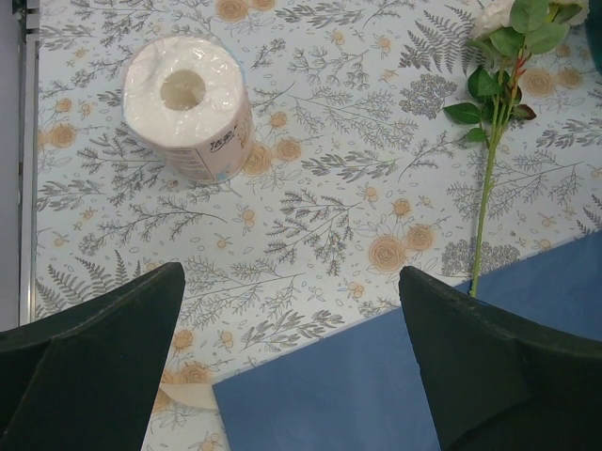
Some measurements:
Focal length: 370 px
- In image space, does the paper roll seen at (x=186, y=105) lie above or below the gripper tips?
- above
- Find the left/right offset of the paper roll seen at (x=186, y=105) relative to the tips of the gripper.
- left: 93 mm
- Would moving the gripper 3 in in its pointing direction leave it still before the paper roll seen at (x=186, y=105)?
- yes
